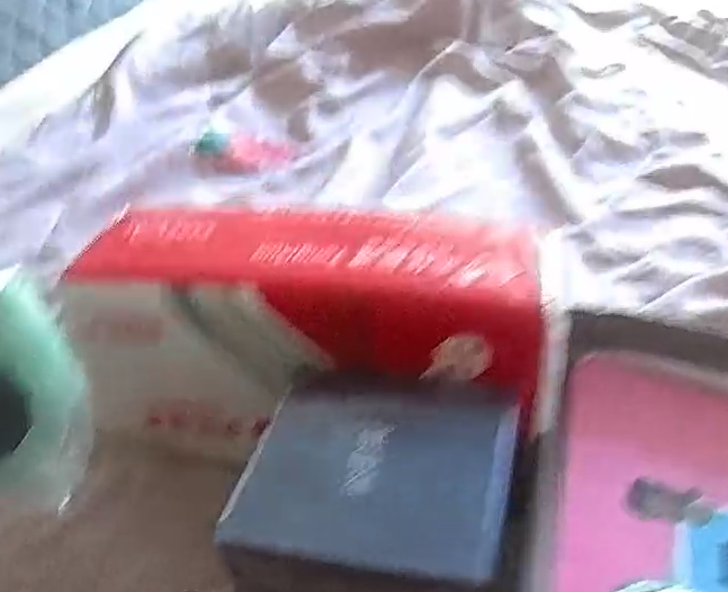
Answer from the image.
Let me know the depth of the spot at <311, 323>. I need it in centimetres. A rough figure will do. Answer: Depth: 23cm.
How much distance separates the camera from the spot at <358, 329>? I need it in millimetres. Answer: 222mm from the camera.
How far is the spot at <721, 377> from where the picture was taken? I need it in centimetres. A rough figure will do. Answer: 27cm or so.
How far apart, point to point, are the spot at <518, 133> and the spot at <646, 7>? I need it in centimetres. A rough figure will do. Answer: About 45cm apart.
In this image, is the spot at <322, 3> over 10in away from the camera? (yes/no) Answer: Yes
